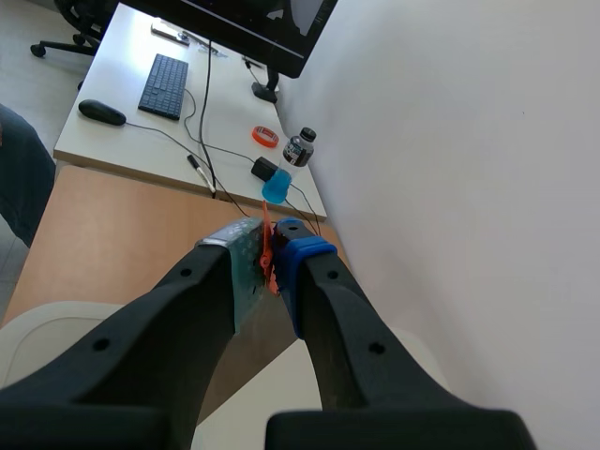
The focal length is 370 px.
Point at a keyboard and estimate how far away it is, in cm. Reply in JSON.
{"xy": [165, 83], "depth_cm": 113.8}
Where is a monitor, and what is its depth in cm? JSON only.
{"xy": [276, 33], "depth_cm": 116.4}
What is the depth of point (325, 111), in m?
1.243
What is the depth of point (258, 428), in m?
0.356
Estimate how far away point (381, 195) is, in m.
0.930
